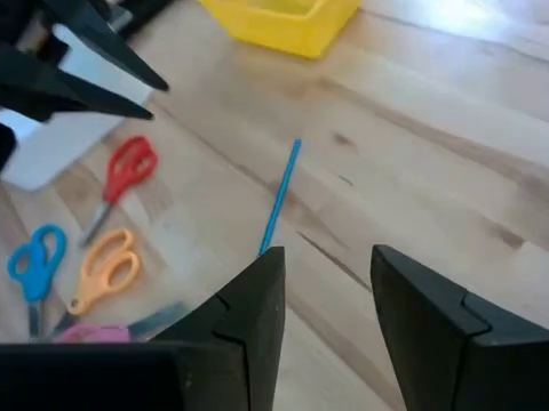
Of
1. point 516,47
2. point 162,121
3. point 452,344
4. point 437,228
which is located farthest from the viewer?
point 162,121

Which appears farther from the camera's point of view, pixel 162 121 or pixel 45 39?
pixel 162 121

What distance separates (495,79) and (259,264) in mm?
287

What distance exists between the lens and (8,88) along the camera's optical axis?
7.95 inches

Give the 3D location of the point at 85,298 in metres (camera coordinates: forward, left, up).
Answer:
(0.316, 0.155, -0.076)

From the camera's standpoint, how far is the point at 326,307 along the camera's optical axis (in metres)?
0.248

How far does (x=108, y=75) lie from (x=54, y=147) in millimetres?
110

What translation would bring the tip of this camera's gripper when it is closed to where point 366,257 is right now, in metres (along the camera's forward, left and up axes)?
(0.146, -0.046, -0.018)

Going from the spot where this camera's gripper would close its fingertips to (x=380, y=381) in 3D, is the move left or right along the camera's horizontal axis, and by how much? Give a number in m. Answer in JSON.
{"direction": "right", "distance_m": 0.044}

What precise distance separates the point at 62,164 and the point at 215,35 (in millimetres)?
227

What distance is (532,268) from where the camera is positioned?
213mm

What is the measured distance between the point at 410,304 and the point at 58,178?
430mm

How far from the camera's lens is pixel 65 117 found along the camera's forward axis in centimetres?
38.0

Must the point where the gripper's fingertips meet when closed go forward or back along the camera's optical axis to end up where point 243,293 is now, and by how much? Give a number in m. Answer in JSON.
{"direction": "back", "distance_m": 0.032}

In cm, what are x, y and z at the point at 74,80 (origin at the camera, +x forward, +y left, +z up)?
(20.9, 10.9, 6.8)

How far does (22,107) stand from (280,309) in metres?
0.209

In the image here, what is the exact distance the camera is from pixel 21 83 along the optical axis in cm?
20.1

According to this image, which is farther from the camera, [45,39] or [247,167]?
[247,167]

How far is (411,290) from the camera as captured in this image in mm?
82

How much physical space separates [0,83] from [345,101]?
24.4 centimetres

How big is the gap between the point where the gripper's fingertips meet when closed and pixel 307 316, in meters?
0.152

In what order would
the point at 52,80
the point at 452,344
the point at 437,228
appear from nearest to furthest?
the point at 452,344 → the point at 52,80 → the point at 437,228

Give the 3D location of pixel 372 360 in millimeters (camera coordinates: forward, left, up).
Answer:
(222, -59, -94)

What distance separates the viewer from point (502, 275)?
8.56 inches

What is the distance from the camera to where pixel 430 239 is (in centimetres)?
24.4

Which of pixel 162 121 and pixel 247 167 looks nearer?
pixel 247 167

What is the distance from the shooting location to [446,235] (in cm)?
24.1
